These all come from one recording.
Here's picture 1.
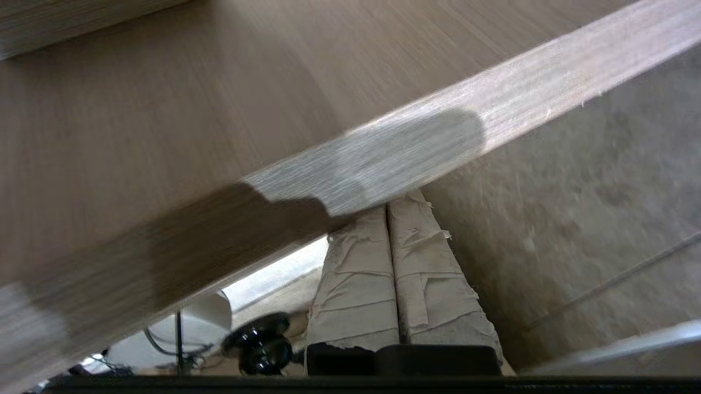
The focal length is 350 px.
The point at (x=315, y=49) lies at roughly 11.0 cm from the camera.
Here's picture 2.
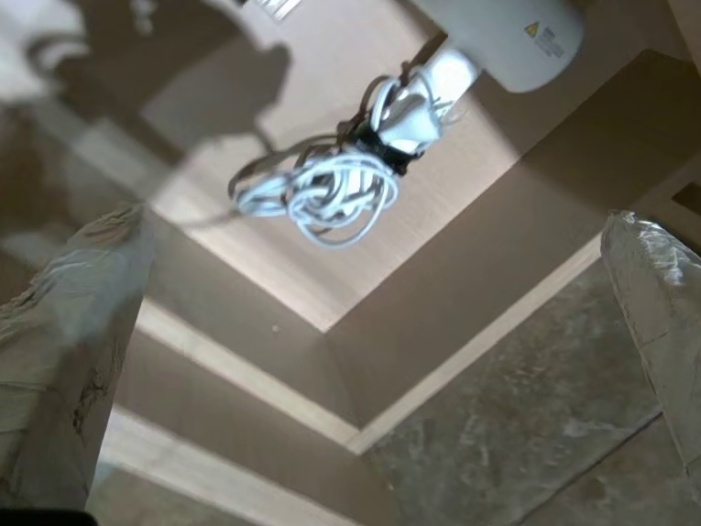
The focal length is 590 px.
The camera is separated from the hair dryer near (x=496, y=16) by 38.0 cm.
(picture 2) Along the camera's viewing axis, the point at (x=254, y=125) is 43.1 cm out.
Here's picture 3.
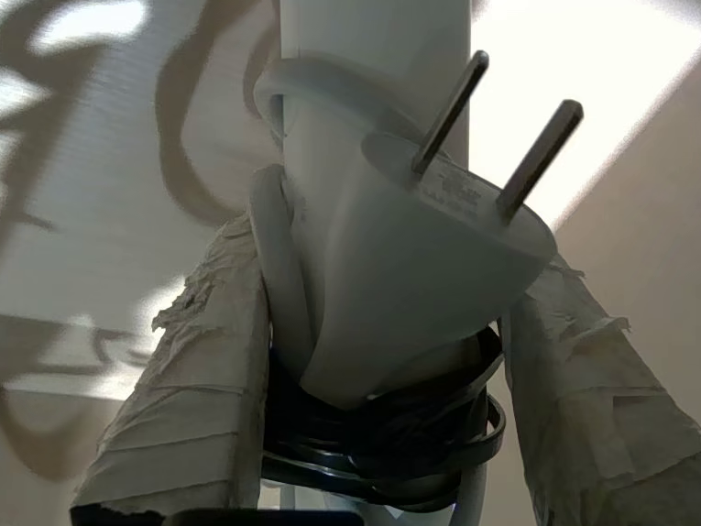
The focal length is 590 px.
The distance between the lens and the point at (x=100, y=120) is 18.8 cm.
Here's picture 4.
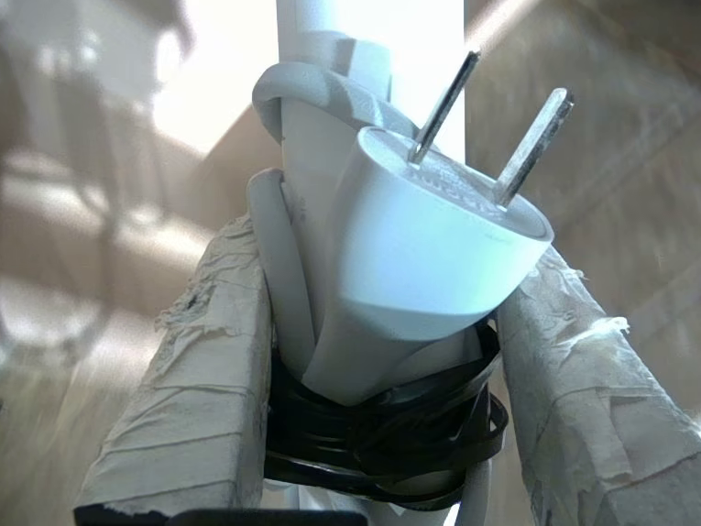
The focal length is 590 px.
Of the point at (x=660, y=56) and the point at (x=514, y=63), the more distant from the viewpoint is the point at (x=514, y=63).
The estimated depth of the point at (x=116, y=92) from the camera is 40.2 cm.
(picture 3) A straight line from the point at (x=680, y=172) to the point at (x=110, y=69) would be 20.3 cm long.
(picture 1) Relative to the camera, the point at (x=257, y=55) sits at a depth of 11.2 cm.
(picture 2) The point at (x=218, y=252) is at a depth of 47.4 cm.
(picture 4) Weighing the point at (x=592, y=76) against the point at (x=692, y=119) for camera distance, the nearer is the point at (x=692, y=119).
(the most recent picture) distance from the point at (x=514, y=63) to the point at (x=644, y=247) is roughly 18.3 cm
